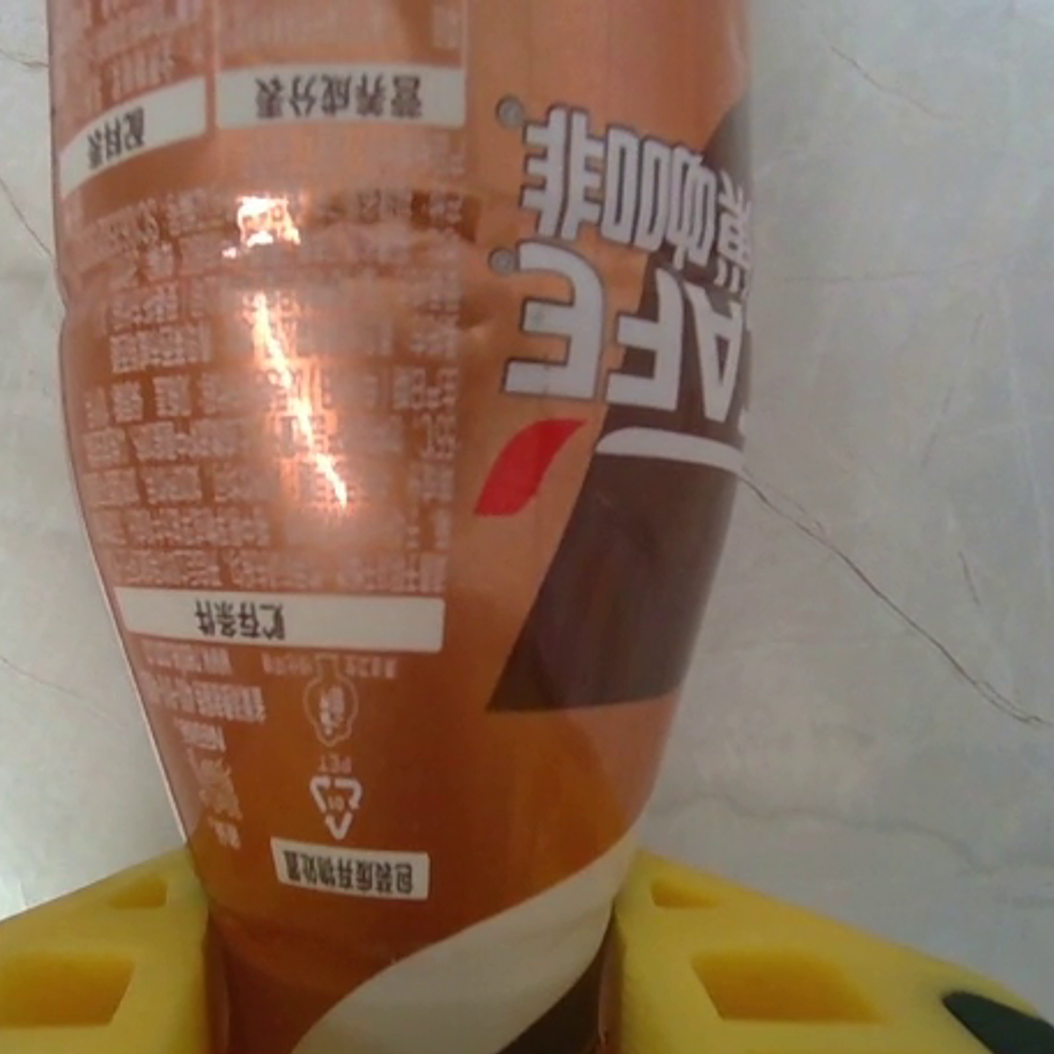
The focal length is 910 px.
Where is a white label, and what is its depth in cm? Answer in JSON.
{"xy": [396, 877], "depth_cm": 6.5}
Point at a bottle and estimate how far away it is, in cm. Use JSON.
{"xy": [405, 260], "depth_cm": 5.9}
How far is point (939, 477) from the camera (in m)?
0.114
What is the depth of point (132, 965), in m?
0.069
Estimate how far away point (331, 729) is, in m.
0.062
